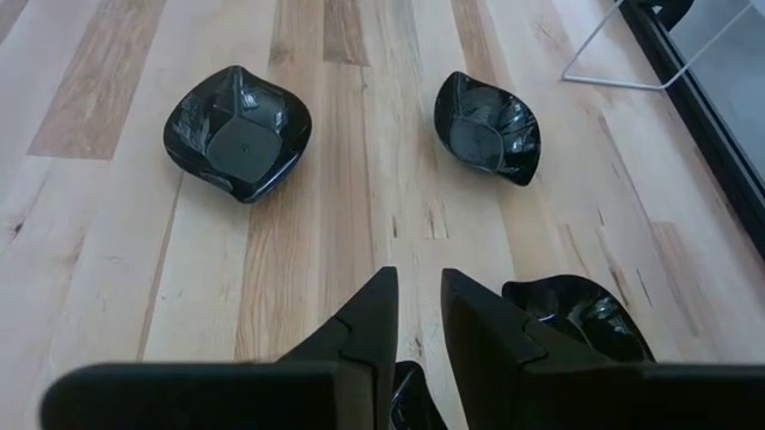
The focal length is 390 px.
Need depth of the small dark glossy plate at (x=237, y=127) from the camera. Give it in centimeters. I'd estimate 26.0 centimeters.
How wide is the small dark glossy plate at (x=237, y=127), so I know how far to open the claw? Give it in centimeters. 8.2 centimeters
